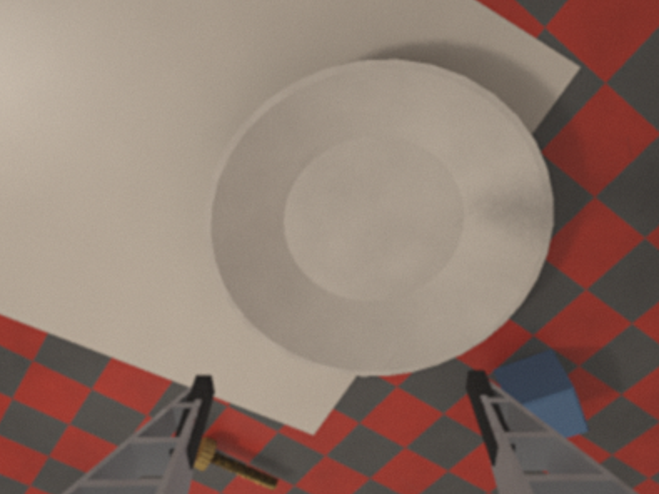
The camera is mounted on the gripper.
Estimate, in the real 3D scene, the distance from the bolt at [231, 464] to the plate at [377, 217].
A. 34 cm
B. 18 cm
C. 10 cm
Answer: B
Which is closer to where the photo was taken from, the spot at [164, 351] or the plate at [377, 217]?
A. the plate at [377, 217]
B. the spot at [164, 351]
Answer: A
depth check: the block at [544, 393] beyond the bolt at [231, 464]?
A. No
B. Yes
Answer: A
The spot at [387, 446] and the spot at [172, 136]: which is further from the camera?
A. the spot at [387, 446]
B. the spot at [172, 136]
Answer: A
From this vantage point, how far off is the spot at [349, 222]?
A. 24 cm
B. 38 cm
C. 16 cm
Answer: A
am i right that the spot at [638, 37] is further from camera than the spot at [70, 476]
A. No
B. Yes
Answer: A
